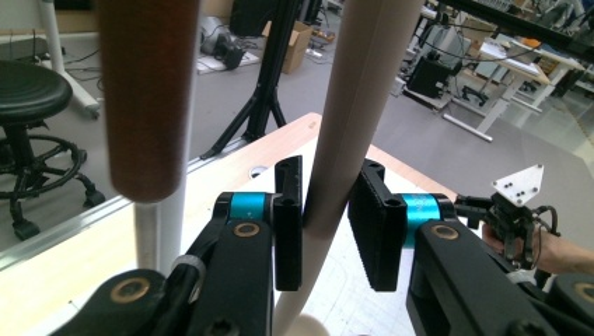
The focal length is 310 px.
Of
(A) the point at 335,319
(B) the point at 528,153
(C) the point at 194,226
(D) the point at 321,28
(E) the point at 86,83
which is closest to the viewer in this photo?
(A) the point at 335,319

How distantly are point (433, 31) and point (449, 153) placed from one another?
151.3 cm

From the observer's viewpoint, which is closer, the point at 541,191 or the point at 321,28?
the point at 541,191

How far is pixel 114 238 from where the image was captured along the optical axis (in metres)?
0.40

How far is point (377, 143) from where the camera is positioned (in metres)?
2.18

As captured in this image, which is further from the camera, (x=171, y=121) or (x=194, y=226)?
(x=194, y=226)

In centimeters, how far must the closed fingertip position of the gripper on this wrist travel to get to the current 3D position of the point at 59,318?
35.8

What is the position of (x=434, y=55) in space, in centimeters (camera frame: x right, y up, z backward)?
(136.4, 111.6, -299.9)

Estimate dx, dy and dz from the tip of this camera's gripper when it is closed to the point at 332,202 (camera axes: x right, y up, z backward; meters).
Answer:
(0.002, -0.003, 0.018)

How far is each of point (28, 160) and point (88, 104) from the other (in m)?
0.58

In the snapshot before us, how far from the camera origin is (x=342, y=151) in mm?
85

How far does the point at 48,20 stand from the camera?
1.41m

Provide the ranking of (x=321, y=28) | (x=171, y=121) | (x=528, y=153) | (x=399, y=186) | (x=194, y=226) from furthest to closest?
1. (x=321, y=28)
2. (x=528, y=153)
3. (x=399, y=186)
4. (x=194, y=226)
5. (x=171, y=121)

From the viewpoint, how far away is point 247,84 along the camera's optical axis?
2.31 m

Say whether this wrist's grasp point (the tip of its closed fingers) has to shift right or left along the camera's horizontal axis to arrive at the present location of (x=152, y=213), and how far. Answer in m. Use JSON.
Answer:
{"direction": "left", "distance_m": 0.045}

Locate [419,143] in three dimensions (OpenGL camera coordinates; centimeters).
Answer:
(96.0, 19.1, -238.7)

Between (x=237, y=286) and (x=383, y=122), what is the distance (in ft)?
8.46

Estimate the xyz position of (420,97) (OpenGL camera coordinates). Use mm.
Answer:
(1271, 726, -3118)

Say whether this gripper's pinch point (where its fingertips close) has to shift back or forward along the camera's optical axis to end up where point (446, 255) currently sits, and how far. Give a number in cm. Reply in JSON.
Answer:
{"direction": "back", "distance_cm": 5.1}

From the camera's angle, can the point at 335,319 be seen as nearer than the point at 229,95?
Yes

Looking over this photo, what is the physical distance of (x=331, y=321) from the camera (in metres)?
0.39

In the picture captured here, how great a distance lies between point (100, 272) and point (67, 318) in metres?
0.06

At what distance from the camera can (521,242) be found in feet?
1.50

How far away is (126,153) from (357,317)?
412mm

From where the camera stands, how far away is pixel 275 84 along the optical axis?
5.093ft

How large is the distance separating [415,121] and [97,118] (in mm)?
2391

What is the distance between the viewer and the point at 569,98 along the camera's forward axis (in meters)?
5.29
